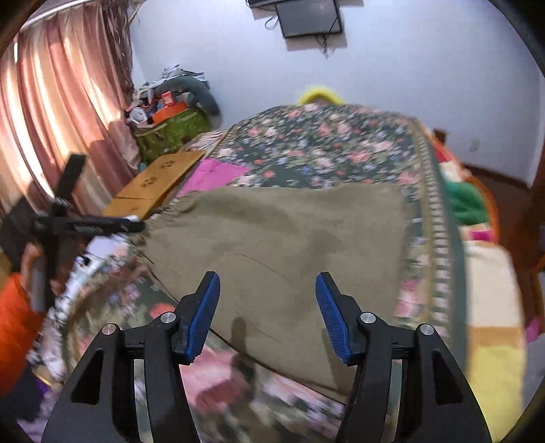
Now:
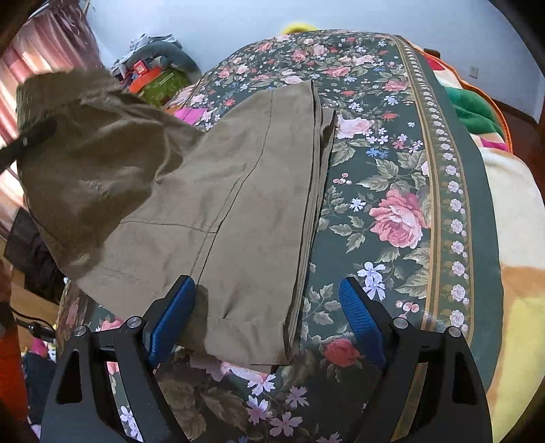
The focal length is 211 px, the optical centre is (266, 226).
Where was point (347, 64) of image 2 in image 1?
[368, 149]
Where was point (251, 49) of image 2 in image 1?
[281, 113]
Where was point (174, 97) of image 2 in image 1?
[195, 139]
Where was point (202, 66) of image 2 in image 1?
[224, 112]
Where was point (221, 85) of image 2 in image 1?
[249, 144]
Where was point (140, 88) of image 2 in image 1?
[163, 120]
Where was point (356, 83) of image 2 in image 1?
[374, 172]
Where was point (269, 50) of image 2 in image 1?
[297, 119]
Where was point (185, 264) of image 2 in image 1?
[262, 321]
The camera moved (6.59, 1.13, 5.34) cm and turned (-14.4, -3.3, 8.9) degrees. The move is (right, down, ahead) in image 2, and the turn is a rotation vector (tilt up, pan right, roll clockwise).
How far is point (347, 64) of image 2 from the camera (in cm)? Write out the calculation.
Same point in image 1: (368, 149)
Lens distortion: too large to triangulate
Depth ≈ 35.5 cm
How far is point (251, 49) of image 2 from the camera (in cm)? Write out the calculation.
Same point in image 1: (281, 113)
Lens distortion: too large to triangulate
Depth ≈ 55.5 cm
